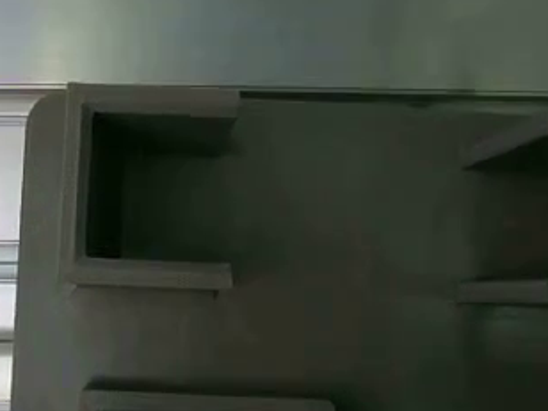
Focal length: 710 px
Input: The grey fixture tray @ (376, 228) and the surface at (130, 242): distance? I need it in cm. Roughly is fine.
Output: 6 cm
Input: So how far is the surface at (486, 34) from the surface at (328, 315)? I need it in cm. Roughly is fine.
Output: 8 cm
Input: Estimate the real-world distance between the surface at (406, 296) and the surface at (488, 95). I need it in cm. Roughly is fine.
Output: 6 cm
